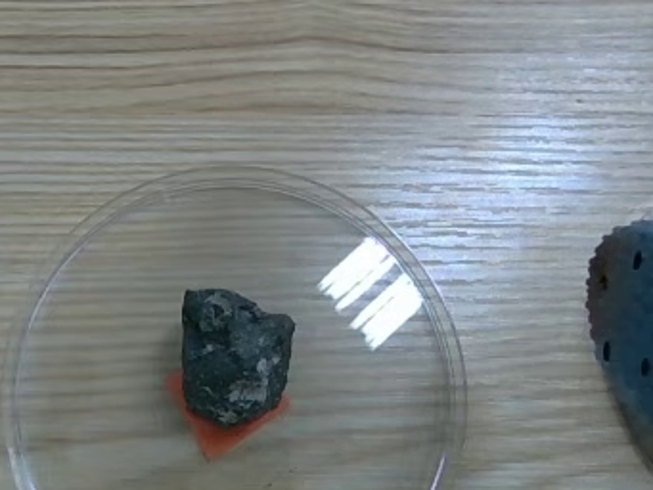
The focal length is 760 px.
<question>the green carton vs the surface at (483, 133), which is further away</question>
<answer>No green carton in this image.</answer>
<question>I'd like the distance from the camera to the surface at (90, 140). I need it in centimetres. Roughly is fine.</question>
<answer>18 centimetres.</answer>
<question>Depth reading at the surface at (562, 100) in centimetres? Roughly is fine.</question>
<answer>19 centimetres.</answer>
